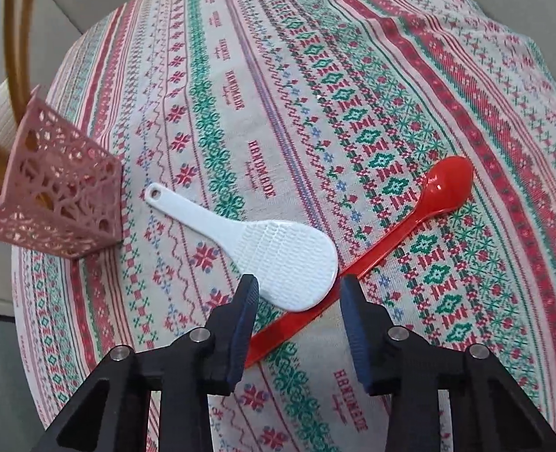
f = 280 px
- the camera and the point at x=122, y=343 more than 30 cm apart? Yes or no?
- No.
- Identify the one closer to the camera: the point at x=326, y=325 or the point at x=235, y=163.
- The point at x=326, y=325.
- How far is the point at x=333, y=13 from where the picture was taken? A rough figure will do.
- 20 cm.
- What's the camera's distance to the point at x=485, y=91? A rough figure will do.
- 14 cm.
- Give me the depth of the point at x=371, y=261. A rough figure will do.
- 14 cm.
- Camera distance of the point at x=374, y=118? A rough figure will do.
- 16 cm.
